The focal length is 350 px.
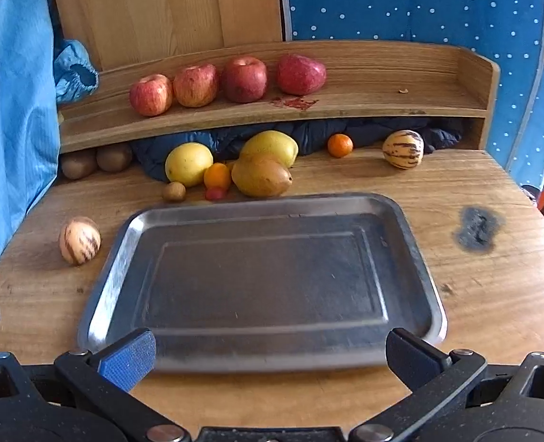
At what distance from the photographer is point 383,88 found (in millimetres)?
493

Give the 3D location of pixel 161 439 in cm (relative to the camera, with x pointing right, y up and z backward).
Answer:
(-1.9, -3.7, -5.1)

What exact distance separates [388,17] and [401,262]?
38.2cm

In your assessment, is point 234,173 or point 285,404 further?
point 234,173

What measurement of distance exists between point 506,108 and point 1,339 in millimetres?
796

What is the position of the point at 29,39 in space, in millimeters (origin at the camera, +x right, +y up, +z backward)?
(-361, 280, -393)

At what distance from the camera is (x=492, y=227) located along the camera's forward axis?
1.142ft

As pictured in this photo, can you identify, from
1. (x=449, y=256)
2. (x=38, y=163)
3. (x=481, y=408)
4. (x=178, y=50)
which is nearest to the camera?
(x=481, y=408)

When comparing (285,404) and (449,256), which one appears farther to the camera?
(449,256)

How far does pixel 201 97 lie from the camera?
46.5cm

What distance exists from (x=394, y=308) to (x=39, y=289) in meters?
0.366

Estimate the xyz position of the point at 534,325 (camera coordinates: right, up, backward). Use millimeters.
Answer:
(237, -89, -247)

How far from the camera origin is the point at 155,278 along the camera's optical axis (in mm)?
335

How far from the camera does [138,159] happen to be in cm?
50.0

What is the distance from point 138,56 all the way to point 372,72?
371 mm

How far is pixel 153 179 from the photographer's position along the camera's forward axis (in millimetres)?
477

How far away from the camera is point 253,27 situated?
47.9 centimetres

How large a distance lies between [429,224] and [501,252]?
8.6 cm

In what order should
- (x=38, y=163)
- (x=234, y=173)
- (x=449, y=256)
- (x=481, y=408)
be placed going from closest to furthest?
1. (x=481, y=408)
2. (x=449, y=256)
3. (x=234, y=173)
4. (x=38, y=163)

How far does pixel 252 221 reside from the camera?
1.271ft

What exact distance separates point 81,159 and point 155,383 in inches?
15.04

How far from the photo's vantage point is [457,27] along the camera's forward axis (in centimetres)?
46.0
